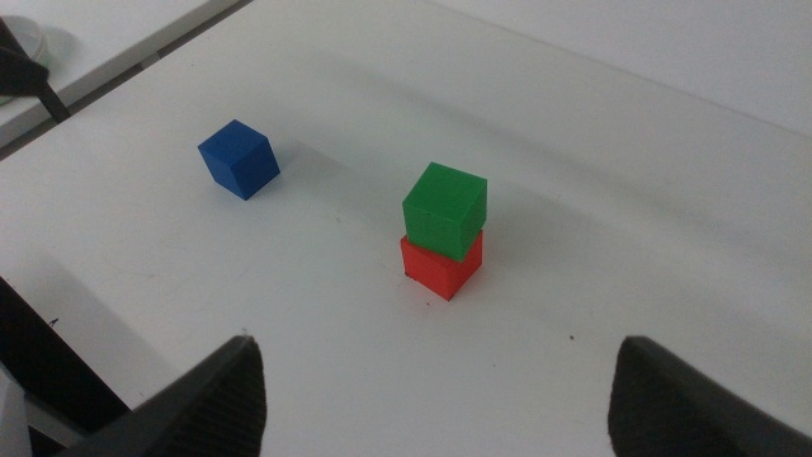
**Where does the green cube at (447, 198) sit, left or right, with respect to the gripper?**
right

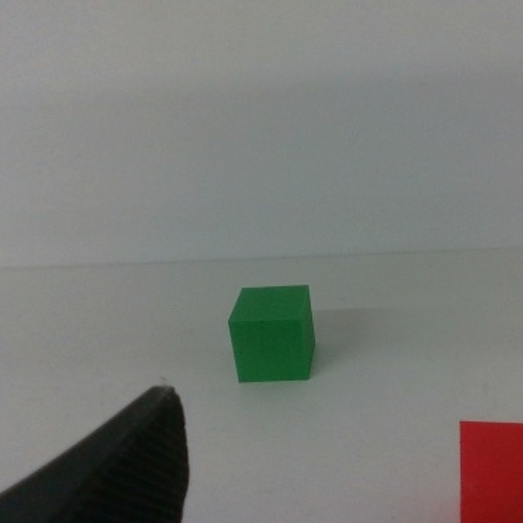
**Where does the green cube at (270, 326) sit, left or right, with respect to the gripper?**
left

